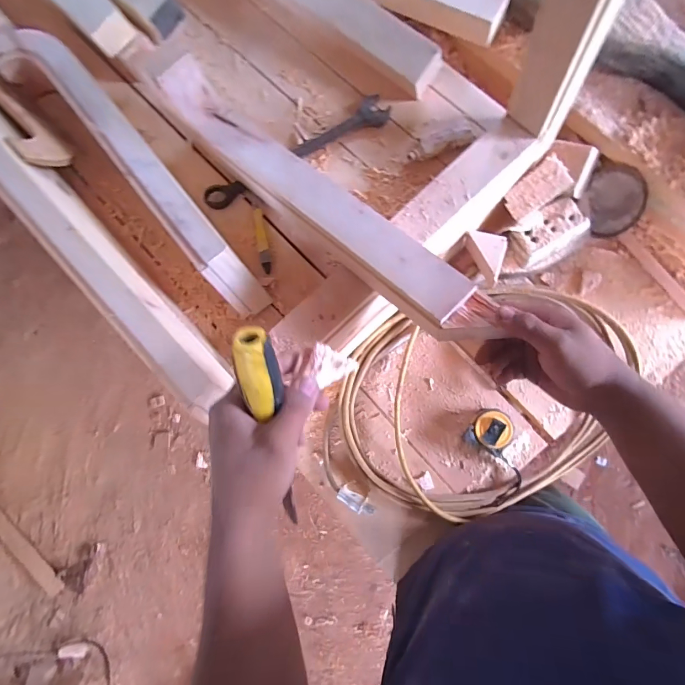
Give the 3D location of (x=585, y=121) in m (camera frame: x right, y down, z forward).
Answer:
(0.348, -0.310, 0.527)

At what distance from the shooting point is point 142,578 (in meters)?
1.417

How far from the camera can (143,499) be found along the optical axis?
4.882 feet

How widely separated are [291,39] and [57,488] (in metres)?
1.775

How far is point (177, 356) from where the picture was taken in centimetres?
40.8

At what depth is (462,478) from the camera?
20.53 inches

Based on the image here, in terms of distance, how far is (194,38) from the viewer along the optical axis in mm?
661

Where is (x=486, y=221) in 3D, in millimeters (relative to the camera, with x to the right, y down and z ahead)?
(216, -176, 551)

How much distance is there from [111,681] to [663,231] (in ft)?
6.740

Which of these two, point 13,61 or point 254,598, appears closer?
point 254,598

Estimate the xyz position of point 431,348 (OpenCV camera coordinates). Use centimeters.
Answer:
(14.3, 1.2, 57.4)

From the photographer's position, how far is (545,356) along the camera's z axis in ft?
1.114

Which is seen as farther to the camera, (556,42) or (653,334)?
(653,334)

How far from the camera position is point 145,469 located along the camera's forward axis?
151.4cm

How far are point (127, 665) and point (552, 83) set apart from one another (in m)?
2.008

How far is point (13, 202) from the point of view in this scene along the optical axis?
19.90 inches

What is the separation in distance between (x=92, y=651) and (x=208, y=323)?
157.2cm

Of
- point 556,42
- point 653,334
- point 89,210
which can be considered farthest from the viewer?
point 89,210

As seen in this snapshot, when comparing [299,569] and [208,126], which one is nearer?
[208,126]

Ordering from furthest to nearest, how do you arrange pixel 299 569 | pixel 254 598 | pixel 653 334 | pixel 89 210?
pixel 299 569 > pixel 89 210 > pixel 653 334 > pixel 254 598

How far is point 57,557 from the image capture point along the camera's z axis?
147.5 centimetres

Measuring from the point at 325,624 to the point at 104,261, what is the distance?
1364mm

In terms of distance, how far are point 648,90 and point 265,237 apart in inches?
22.98
